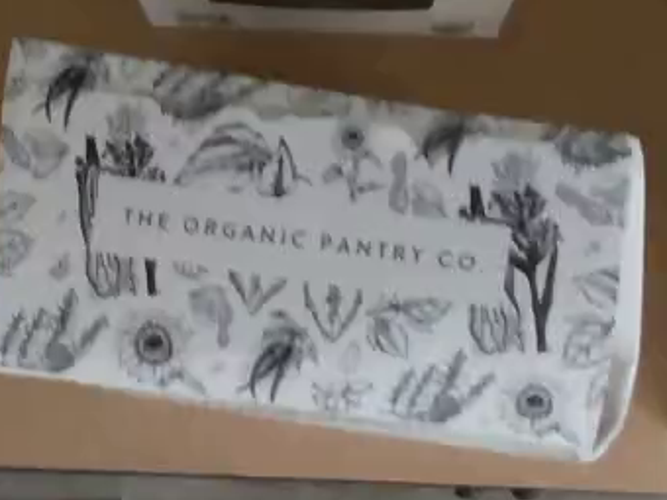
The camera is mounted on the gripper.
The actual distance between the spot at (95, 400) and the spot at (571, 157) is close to 23.2 cm.
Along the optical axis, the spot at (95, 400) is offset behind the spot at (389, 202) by 18.3 cm.
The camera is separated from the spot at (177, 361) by 21.7 cm.
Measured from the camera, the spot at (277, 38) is 41.2 cm away.
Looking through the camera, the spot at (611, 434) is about 22.1 cm away.
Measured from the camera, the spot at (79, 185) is 21.9 cm away.
